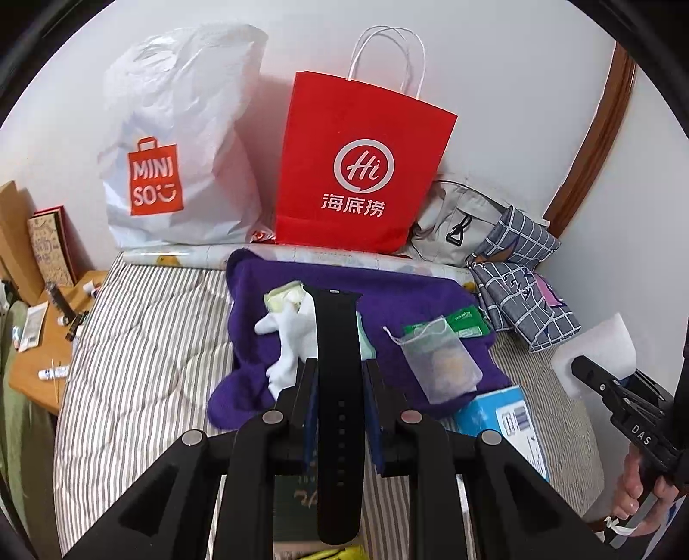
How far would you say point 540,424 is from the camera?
0.31 meters

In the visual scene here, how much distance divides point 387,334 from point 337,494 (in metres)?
0.28

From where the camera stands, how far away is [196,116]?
0.21m

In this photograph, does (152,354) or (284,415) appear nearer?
(284,415)

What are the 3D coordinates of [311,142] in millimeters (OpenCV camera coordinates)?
(-38, -203, 298)

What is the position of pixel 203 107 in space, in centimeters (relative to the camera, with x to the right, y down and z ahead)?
(-15.2, -21.3, 20.6)

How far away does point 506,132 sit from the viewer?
0.39 metres

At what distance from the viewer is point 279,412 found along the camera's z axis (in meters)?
0.08

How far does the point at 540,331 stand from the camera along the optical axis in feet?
1.22

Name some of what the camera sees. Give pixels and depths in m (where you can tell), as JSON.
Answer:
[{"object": "wooden side table", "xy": [46, 341]}, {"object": "white Miniso plastic bag", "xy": [181, 142], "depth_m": 0.219}, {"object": "white glove", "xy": [289, 341], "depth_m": 0.258}, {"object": "purple cloth", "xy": [401, 298], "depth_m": 0.395}, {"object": "striped bed", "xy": [143, 343], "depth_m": 0.256}, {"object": "mesh pouch", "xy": [442, 362]}]

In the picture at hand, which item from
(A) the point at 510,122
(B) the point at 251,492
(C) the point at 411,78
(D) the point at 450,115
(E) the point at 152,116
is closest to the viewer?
(B) the point at 251,492

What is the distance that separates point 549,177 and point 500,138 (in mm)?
223

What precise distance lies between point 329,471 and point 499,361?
402 millimetres

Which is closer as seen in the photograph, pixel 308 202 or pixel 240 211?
pixel 240 211

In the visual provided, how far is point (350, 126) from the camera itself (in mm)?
285

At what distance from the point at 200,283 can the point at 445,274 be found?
382 mm

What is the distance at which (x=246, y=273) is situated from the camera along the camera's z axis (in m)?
0.32

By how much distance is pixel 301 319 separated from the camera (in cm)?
26.7
